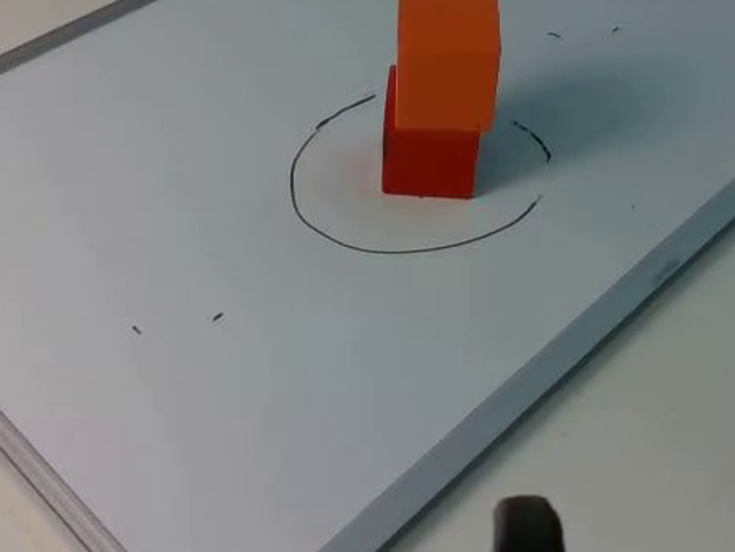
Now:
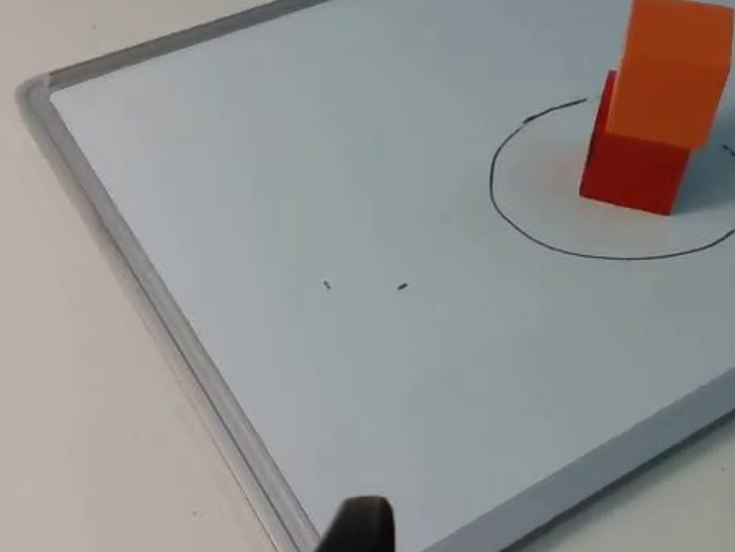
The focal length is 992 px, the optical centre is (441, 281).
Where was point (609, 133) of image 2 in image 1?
[399, 129]
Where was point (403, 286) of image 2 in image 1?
[218, 316]
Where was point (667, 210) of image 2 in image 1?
[469, 193]
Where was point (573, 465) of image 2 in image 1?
[418, 463]
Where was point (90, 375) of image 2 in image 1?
out of view
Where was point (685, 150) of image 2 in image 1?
[475, 133]
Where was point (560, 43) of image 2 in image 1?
[339, 42]
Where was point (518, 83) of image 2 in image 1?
[304, 89]
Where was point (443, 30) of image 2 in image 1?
[218, 45]
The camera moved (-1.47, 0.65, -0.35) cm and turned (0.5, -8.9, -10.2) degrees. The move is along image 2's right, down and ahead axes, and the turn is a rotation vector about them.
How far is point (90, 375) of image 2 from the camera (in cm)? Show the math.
Match in image 1: out of view, so can't triangulate
Depth by eye ≈ 46.9 cm
